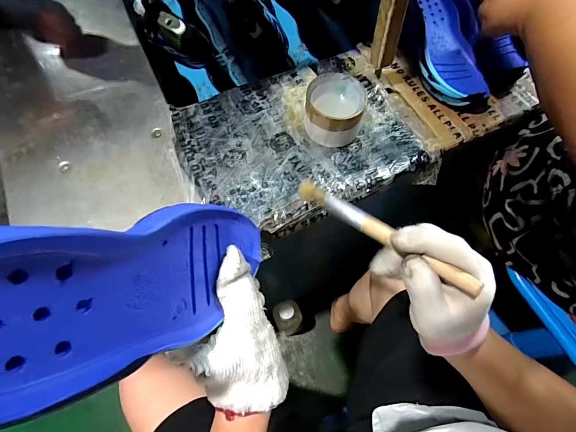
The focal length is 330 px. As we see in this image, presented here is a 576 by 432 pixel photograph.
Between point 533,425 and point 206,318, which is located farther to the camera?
point 533,425

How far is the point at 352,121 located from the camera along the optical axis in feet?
1.37

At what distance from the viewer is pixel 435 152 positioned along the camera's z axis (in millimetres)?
449

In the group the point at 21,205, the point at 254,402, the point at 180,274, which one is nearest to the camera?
the point at 180,274

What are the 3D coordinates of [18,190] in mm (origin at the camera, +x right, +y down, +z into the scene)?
(-338, -31, 449)

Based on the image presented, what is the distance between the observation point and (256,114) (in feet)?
1.58

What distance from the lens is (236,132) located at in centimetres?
47.2

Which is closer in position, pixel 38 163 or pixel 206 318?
pixel 206 318

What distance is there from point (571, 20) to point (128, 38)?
1.910 ft

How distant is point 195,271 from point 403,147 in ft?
1.11

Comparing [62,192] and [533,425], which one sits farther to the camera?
[62,192]

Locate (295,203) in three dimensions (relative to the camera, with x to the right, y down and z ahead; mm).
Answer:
(11, -15, 417)

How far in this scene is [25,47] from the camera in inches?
21.68

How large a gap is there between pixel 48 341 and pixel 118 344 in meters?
0.03

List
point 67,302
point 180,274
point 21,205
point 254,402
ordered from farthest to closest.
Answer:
point 21,205 → point 254,402 → point 180,274 → point 67,302

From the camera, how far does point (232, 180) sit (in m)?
0.44

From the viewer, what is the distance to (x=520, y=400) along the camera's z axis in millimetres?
260

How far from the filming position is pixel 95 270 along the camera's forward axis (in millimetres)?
160

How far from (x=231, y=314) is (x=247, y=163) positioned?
0.844 ft

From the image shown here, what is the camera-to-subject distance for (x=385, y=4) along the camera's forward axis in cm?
38.4

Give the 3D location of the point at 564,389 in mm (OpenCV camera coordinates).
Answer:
(241, 151, 269)

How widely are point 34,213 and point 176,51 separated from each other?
33.1cm

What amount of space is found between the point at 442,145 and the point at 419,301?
0.999ft
